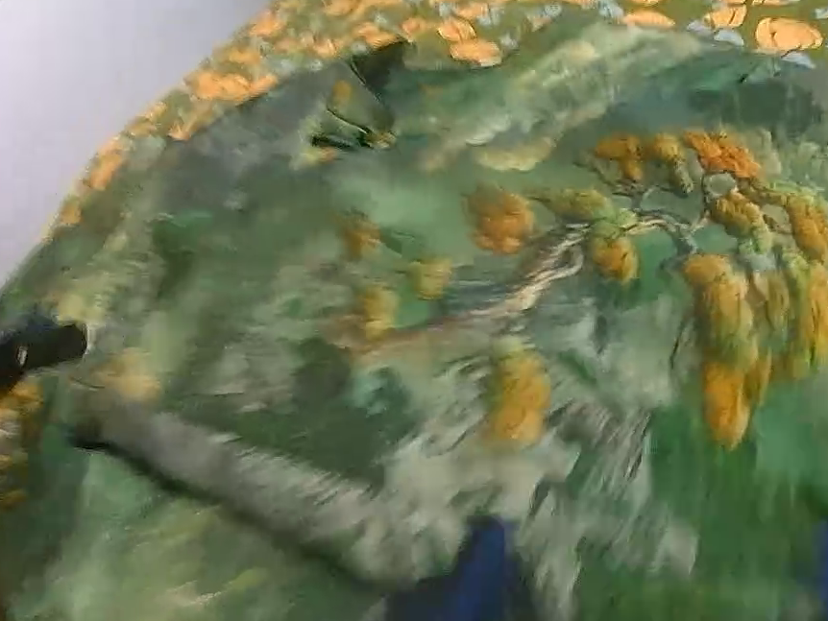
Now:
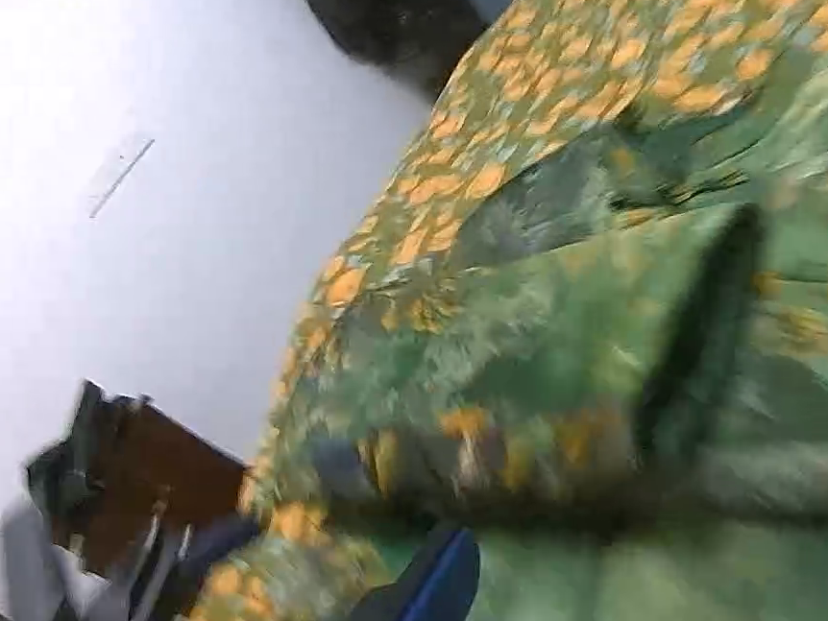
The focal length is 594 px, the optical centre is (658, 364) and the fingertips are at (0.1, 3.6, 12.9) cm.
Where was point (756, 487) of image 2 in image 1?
[250, 485]
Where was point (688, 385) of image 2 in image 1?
[228, 347]
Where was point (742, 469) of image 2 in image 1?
[241, 459]
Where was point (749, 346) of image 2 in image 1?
[314, 313]
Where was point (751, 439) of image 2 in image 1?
[256, 433]
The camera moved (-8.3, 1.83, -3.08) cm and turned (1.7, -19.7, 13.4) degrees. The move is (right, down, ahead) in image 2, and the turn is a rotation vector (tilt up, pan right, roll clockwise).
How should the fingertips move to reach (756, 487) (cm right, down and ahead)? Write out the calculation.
Same point in image 1: (250, 485)
Lens distortion: too large to triangulate
Depth ≈ 19.0 cm
Right of the camera = (x − centre x) × depth ÷ focal length = (756 − 658) × 19.0 ÷ 594 = 3.1 cm
Down from the camera = (y − centre y) × depth ÷ focal length = (487 − 364) × 19.0 ÷ 594 = 3.9 cm
From the fingertips = (right, down, depth) − fingertips = (3.1, 3.9, 19.0) − (0.1, 3.6, 12.9) = (3.0, 0.3, 6.1) cm
Between the fingers? no
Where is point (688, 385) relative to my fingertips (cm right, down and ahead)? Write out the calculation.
Same point in image 1: (228, 347)
Lens distortion: too large to triangulate
Depth ≈ 22.2 cm
Right of the camera = (x − centre x) × depth ÷ focal length = (688 − 658) × 22.2 ÷ 594 = 1.1 cm
Down from the camera = (y − centre y) × depth ÷ focal length = (385 − 364) × 22.2 ÷ 594 = 0.8 cm
From the fingertips = (right, down, depth) − fingertips = (1.1, 0.8, 22.2) − (0.1, 3.6, 12.9) = (1.0, -2.8, 9.3) cm
Between the fingers? no
